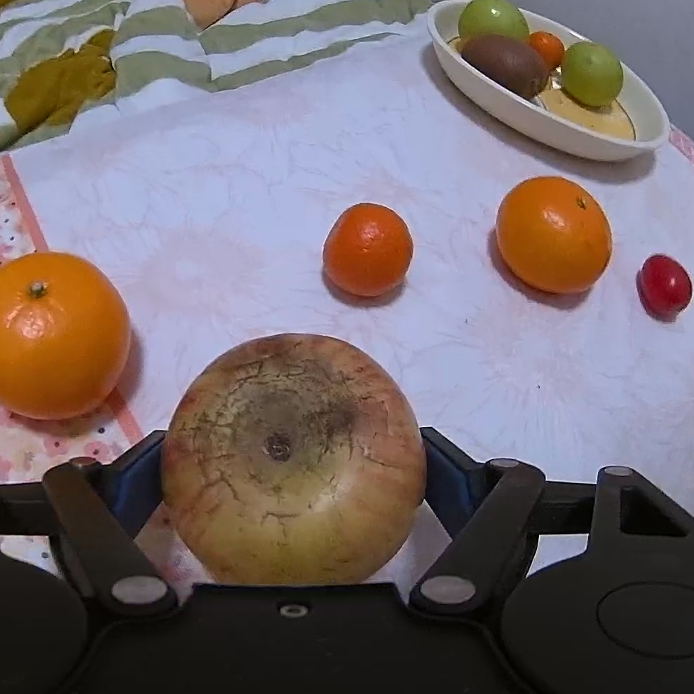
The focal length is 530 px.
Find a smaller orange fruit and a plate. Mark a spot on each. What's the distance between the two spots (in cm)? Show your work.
Smaller orange fruit: at (368, 248), depth ≈ 19.7 cm
Plate: at (516, 112), depth ≈ 28.0 cm
Difference across the image ≈ 14.5 cm
Depth difference = 28.0 − 19.7 = 8.3 cm
Total distance = √(difference across the image² + depth difference²) = √(14.5² + 8.3²) = 16.7 cm
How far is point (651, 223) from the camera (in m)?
0.28
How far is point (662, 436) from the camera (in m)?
0.20
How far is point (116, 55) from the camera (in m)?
0.57
